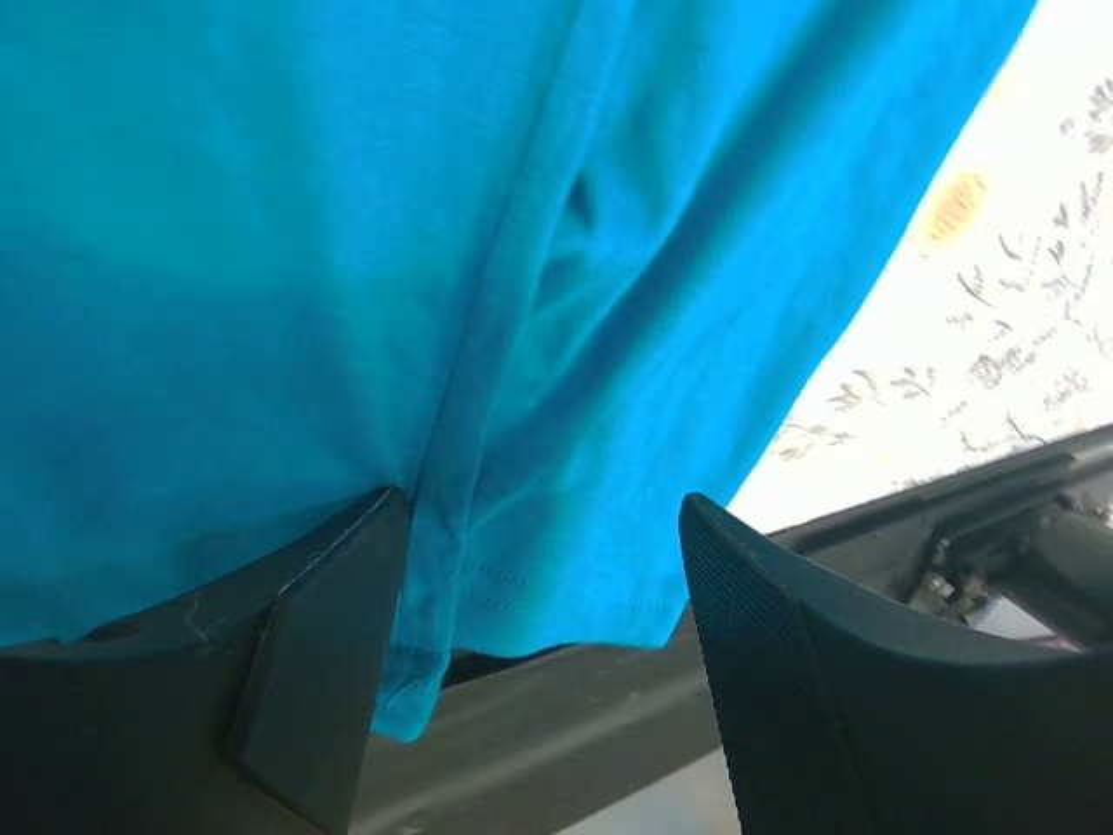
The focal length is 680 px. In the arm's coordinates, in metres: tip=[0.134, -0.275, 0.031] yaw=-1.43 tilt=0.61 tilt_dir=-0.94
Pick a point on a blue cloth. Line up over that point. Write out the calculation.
Blue cloth: at (512, 261)
Spot straight below the gripper: (514, 482)
Gap right in the picture: about 0.002 m
Gap up in the picture: about 0.051 m
Picture right, in the arm's axes = (cos(yaw), sin(yaw)) = (cos(-1.43), sin(-1.43)) = (0.140, -0.990)
Picture up, in the arm's axes = (-sin(yaw), cos(yaw)) = (0.990, 0.140)
Move = gap right * picture right + gap up * picture up = 0.002 * (0.140, -0.990) + 0.051 * (0.990, 0.140) = (0.051, 0.005) m
Goal = tip + move = (0.134, -0.275) + (0.051, 0.005) = (0.185, -0.270) m
Distance to move = sqrt(0.051^2 + 0.005^2) = 0.051 m
Lined up before the move (within 0.02 m)? 0.051 >= 0.02, so no
